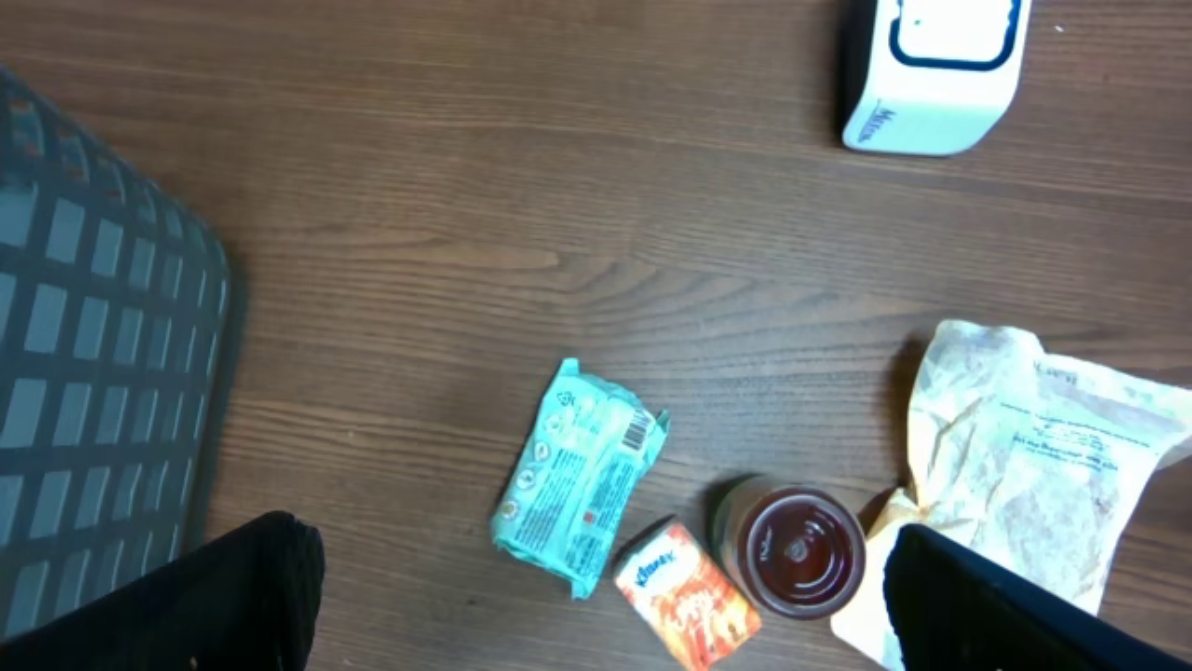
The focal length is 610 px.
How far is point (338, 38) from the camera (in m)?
0.434
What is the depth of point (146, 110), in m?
0.425
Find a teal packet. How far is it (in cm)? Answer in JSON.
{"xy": [578, 476], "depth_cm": 36.0}
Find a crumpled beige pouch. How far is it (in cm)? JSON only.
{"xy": [1043, 476], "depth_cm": 32.9}
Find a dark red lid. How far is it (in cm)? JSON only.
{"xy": [798, 545], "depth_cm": 29.6}
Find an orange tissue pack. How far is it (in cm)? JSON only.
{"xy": [686, 593], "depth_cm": 34.5}
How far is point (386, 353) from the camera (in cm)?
39.6
